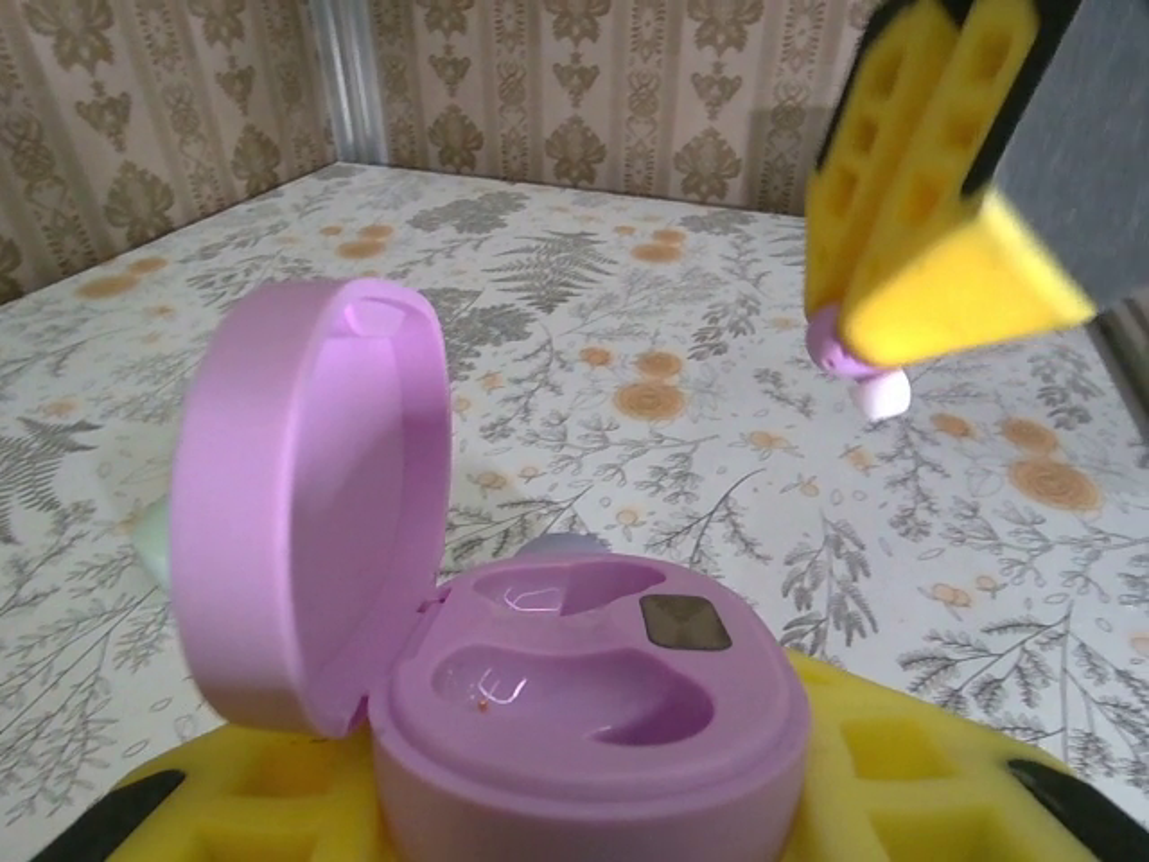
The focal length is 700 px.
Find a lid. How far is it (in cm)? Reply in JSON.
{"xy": [313, 476], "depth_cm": 7.2}
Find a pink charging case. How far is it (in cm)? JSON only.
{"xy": [568, 708], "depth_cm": 6.5}
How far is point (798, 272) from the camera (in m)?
0.538
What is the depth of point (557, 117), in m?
0.723
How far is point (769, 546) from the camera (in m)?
0.299
